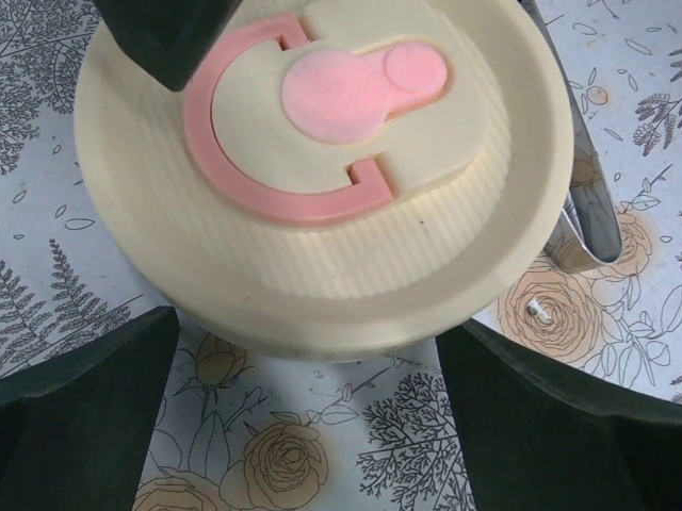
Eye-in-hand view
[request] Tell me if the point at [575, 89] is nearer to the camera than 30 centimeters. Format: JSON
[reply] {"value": true}
